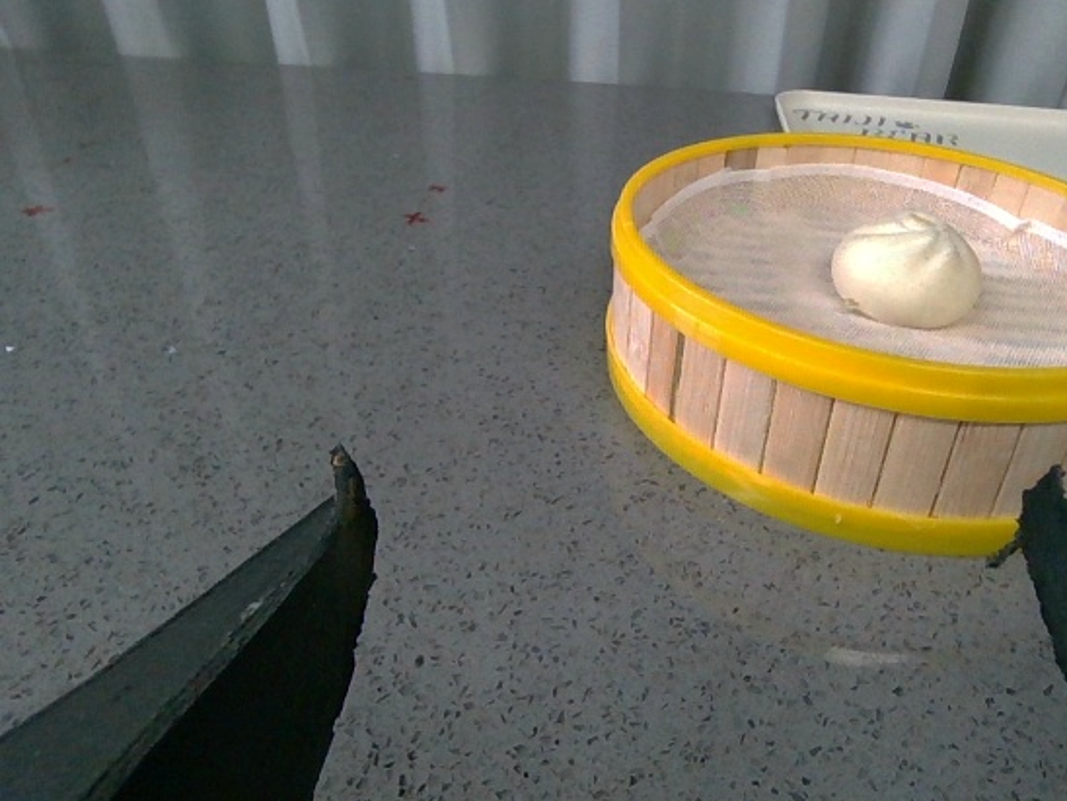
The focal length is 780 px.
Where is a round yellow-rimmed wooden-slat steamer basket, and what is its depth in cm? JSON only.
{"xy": [863, 445], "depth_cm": 22.6}
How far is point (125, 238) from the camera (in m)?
0.408
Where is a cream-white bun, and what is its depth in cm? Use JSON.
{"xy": [906, 269], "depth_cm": 29.4}
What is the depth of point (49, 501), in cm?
24.4
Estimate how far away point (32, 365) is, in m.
0.307
